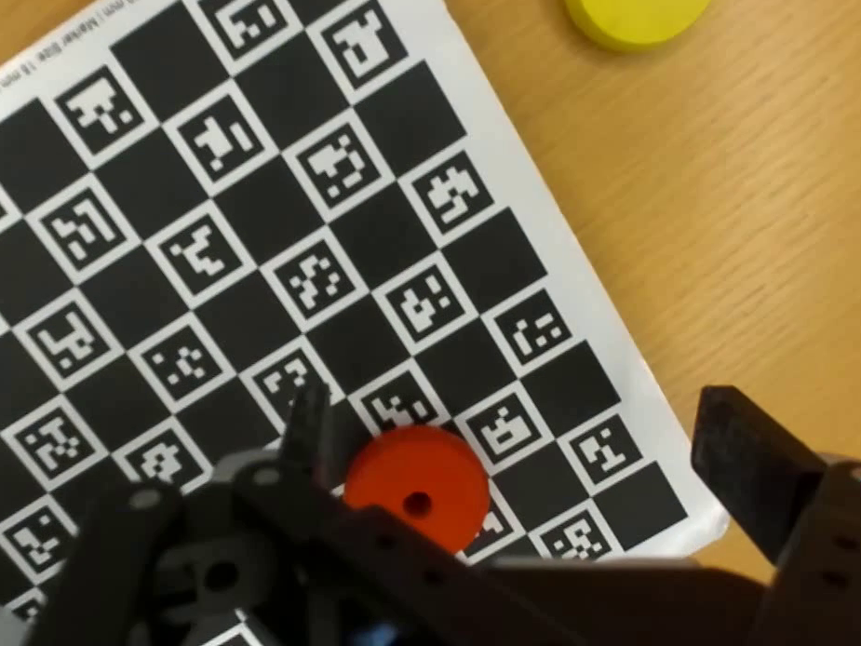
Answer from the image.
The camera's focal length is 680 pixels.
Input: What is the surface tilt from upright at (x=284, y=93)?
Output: 86 deg
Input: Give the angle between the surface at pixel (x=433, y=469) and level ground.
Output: 5 deg
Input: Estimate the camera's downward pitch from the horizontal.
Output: 72 deg
